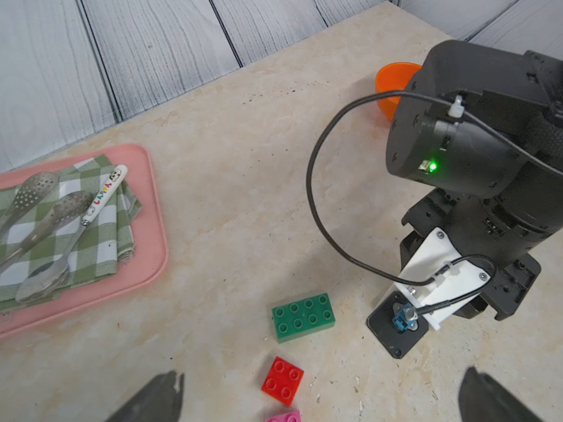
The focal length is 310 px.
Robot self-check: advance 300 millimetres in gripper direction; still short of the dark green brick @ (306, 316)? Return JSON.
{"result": false}
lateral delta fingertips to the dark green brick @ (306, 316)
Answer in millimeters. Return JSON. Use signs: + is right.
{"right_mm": -6}
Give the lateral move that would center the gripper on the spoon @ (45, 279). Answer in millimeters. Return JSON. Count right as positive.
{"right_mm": -279}
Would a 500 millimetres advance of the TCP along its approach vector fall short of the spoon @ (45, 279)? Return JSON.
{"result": false}
